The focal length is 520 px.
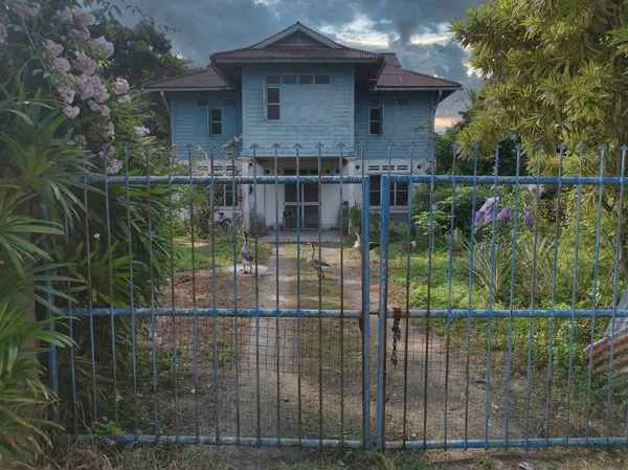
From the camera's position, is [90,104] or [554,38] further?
[554,38]

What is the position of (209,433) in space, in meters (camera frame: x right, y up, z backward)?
(-0.76, -1.44, -3.74)

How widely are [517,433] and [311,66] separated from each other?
14.8m

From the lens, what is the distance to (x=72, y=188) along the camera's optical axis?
3.54m

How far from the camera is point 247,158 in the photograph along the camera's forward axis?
17.4m

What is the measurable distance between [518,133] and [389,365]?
2818mm

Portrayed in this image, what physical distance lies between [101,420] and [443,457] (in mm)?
2407

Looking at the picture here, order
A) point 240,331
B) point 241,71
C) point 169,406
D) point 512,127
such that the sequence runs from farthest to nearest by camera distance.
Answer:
point 241,71
point 240,331
point 512,127
point 169,406

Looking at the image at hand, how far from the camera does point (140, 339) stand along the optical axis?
538 cm

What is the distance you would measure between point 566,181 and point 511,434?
1876 millimetres

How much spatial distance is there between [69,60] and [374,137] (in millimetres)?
16414

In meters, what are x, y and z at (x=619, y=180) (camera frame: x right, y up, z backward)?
(1.95, 0.35, -3.30)

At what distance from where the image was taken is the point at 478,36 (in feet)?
16.9

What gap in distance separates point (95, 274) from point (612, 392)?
13.6ft

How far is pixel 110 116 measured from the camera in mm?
3779

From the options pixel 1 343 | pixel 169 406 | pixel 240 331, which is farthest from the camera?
pixel 240 331

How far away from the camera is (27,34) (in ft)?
9.77

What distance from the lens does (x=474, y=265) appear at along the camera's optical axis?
7.91 meters

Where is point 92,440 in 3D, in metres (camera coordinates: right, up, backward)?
(-1.45, -1.34, -3.37)

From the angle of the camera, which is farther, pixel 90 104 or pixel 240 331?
pixel 240 331

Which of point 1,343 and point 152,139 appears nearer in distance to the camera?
point 1,343

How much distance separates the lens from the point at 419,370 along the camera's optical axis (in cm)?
533

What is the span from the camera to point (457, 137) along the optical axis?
5754 millimetres
